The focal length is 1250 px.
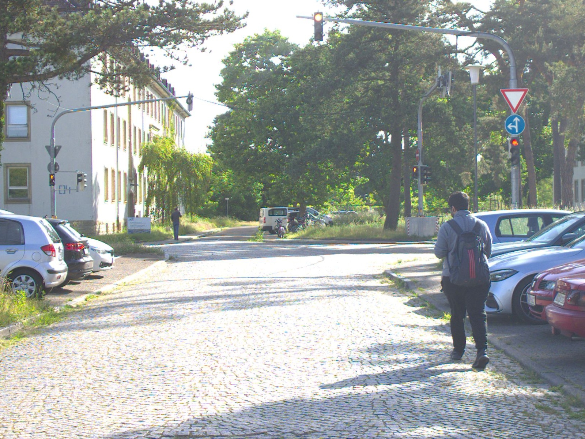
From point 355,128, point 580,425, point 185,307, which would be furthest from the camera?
point 355,128

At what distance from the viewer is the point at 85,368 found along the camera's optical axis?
12.1 meters

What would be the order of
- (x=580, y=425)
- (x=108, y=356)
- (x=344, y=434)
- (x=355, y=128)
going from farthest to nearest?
(x=355, y=128) → (x=108, y=356) → (x=580, y=425) → (x=344, y=434)

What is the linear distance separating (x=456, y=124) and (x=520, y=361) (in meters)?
49.0

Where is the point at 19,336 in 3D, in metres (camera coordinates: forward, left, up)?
(15.95, 3.48, -1.48)

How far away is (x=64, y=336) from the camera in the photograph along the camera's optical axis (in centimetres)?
1551

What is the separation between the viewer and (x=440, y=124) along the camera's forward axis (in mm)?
61149

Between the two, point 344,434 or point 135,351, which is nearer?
point 344,434

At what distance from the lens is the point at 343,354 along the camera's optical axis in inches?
514

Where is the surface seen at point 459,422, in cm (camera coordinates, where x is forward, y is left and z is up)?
(903, -120, -145)

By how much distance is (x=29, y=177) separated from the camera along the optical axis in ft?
240

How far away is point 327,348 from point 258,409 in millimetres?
3993

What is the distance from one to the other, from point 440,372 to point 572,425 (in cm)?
253

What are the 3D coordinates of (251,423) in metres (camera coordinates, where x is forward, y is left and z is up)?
(8.97, 0.30, -1.45)

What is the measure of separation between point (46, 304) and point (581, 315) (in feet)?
31.9

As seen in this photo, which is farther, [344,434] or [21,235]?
[21,235]

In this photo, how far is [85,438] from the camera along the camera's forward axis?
8404 mm

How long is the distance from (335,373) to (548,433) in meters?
3.15

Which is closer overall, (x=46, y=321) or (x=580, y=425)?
(x=580, y=425)

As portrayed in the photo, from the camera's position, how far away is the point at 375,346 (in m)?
13.9

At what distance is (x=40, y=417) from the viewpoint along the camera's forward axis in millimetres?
9372

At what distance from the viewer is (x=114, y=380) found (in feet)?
36.8

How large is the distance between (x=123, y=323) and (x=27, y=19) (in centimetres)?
2323
